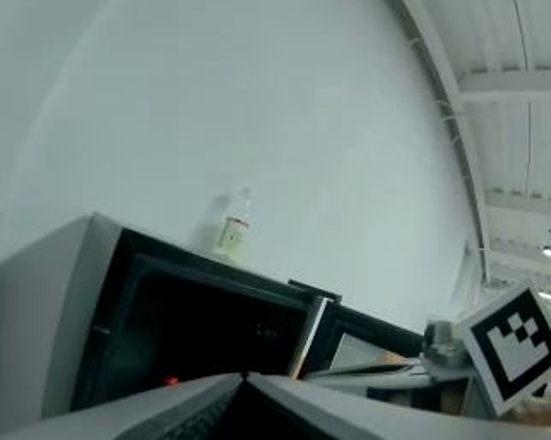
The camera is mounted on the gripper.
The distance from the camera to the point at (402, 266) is 67.1 inches.
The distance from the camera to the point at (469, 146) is 90.2 inches.
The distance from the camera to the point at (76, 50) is 16.2 inches.
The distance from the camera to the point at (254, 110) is 30.1 inches.
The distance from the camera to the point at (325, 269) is 42.9 inches.
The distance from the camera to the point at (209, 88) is 25.9 inches.
